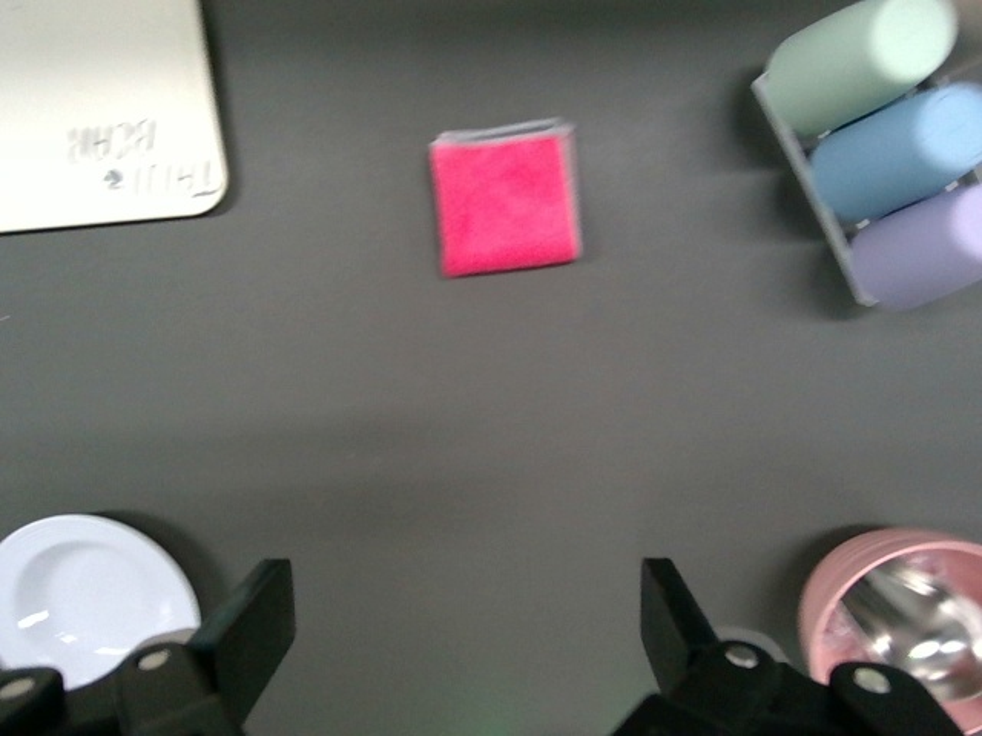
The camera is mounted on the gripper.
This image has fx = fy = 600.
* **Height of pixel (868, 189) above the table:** 11 cm
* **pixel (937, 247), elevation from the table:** 14 cm
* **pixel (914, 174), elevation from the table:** 14 cm
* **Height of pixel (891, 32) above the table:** 15 cm
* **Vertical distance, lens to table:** 55 cm
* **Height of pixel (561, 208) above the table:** 2 cm
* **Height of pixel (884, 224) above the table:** 9 cm
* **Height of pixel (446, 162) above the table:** 2 cm
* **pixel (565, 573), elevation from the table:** 0 cm
